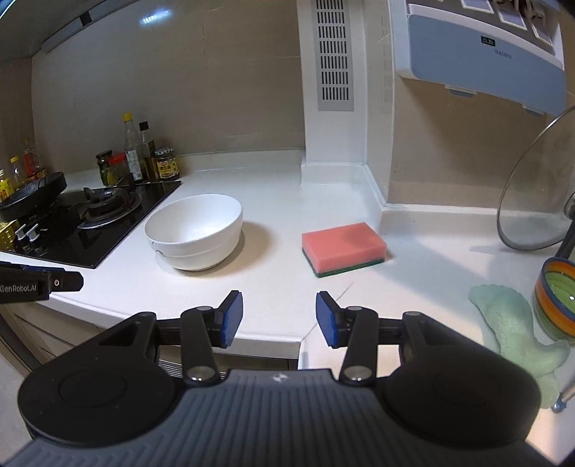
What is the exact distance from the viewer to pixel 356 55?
1.576 ft

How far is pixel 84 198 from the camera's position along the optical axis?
0.75 m

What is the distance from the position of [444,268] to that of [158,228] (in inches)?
17.87

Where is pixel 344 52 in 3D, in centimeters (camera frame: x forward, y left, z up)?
(48.1, -14.5, 39.5)

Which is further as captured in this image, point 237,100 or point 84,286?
point 237,100

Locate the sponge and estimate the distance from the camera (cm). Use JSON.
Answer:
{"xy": [343, 248], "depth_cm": 36.3}

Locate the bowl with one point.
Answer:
(194, 231)

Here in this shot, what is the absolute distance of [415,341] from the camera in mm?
66

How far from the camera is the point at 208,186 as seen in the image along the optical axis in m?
0.70

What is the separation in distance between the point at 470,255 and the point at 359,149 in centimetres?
35.5

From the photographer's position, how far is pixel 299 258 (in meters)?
0.40

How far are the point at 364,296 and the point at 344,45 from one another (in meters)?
0.52

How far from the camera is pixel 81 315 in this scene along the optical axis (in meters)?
0.34

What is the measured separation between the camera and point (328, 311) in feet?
0.34

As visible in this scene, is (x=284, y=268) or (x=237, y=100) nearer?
(x=284, y=268)

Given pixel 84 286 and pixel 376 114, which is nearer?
pixel 84 286

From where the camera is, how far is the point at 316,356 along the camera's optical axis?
255 mm

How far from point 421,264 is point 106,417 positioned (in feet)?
1.36

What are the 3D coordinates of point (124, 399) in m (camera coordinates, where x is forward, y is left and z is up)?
(0.041, 0.033, -0.036)
